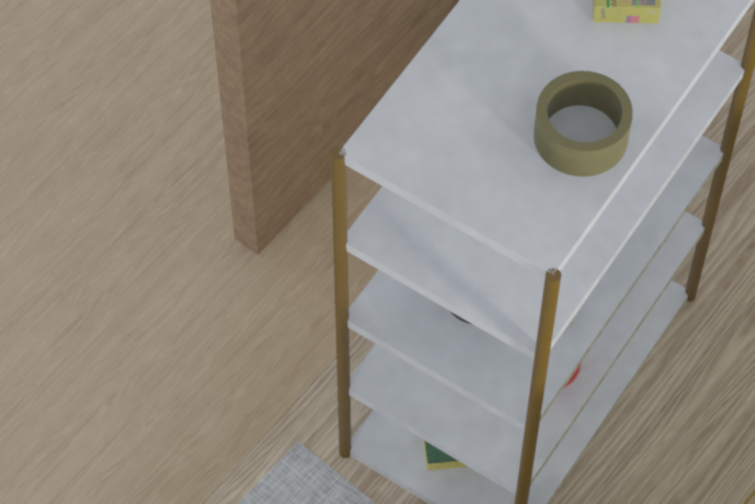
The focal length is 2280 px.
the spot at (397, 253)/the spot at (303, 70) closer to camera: spot at (397, 253)
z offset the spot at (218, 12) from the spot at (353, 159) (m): 1.20
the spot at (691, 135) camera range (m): 2.55
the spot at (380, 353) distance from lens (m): 2.81
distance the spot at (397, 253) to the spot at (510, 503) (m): 0.55
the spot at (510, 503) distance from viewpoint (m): 2.90
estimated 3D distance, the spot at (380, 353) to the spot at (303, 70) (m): 1.10
